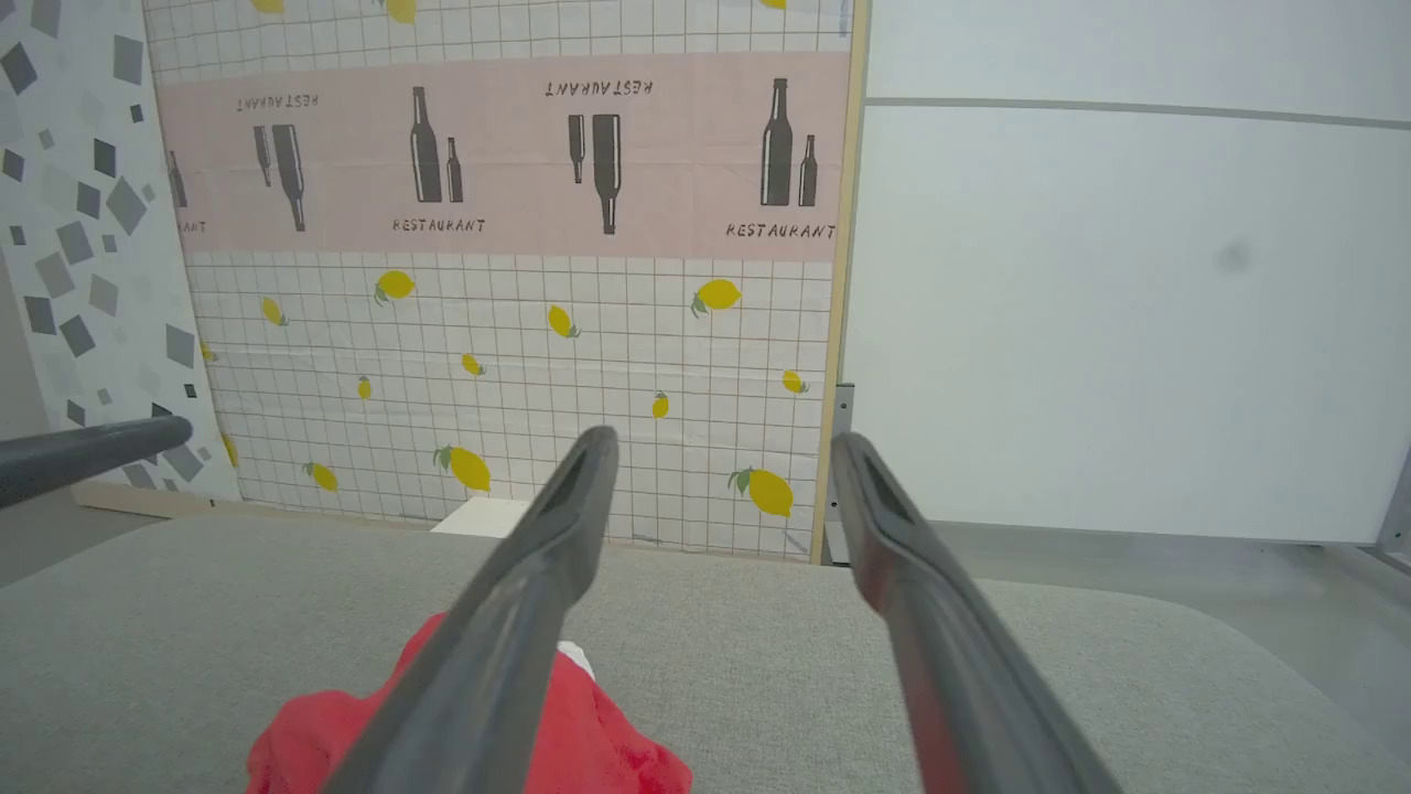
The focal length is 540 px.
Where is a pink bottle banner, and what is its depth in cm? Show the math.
Location: (604, 156)
Edge pixels: (503, 61), (503, 251)
Size in pixels = 251 - 61 = 190 px
Physical size: about 29.9 cm
Distance = focal length * physical size / size in pixels = 540 * 29.9 / 190 = 85.0 cm
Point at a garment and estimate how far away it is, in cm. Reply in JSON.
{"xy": [595, 759], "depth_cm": 23.3}
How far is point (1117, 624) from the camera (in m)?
0.41
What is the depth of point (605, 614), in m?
0.40
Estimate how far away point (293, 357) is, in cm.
103.3
